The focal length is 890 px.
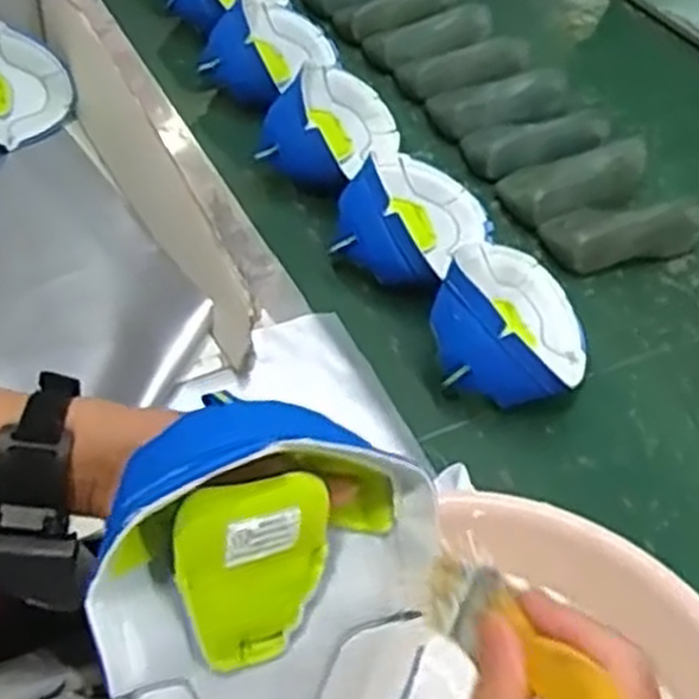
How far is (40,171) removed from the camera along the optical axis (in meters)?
0.90

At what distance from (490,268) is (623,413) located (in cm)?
17.8

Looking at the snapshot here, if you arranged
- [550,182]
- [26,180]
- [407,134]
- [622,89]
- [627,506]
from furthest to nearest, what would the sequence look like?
[622,89], [407,134], [550,182], [26,180], [627,506]

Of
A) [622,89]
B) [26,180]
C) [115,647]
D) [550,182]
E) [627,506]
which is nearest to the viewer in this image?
[115,647]

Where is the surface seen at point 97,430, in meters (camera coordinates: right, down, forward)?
(-0.125, 0.040, 0.440)

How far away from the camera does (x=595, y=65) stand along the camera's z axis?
131.6 centimetres

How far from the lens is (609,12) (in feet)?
4.64

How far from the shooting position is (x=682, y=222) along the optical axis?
0.96m

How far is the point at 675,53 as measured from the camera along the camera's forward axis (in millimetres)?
1333

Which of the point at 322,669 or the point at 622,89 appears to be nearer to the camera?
the point at 322,669

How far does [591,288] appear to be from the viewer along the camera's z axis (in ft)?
3.10

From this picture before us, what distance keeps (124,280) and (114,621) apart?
48.4 centimetres

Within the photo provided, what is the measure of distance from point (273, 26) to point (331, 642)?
874 mm

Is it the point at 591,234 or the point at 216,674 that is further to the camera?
the point at 591,234

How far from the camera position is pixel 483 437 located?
0.78 metres

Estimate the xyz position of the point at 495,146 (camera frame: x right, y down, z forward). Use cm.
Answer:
(16.5, -23.1, 100.3)

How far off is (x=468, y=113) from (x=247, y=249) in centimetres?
37.2

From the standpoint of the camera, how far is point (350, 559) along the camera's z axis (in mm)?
432

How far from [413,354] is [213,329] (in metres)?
0.20

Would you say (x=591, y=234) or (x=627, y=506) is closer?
(x=627, y=506)

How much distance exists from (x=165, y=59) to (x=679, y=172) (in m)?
0.66

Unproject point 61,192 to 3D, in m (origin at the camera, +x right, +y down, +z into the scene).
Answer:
(-0.292, -0.158, 0.875)

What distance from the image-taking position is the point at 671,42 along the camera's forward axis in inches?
53.48
